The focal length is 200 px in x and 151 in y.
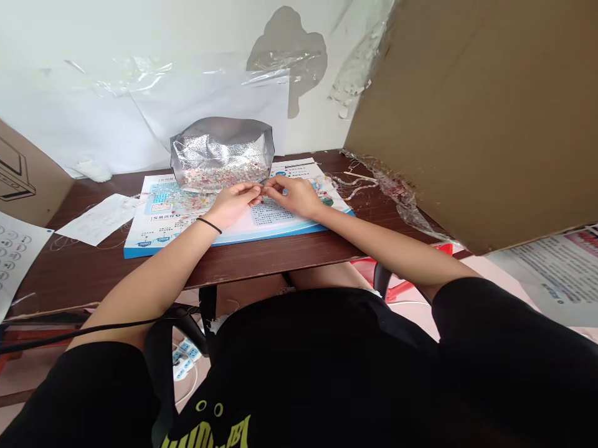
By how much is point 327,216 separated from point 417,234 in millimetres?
176

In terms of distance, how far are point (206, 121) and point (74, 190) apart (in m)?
0.378

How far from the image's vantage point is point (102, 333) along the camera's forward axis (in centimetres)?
17.4

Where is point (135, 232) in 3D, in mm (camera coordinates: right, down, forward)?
(-300, 20, 323)

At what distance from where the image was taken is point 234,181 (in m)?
0.437

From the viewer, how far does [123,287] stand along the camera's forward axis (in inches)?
8.26

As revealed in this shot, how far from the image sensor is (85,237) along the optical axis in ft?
1.010

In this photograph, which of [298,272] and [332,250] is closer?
[332,250]

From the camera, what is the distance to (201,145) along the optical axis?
0.393m

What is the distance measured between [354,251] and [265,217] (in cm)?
17.5

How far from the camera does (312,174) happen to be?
1.584 feet

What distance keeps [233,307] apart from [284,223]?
0.276m

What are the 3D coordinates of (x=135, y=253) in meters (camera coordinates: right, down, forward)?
(-0.278, 0.066, 0.299)

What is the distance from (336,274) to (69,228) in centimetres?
56.6

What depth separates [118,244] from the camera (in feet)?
0.999

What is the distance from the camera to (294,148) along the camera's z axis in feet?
1.723

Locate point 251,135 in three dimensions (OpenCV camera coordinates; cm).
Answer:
(-10.3, -25.5, 41.8)

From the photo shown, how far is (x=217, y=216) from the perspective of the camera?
300mm

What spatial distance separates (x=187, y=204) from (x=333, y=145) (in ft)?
1.415
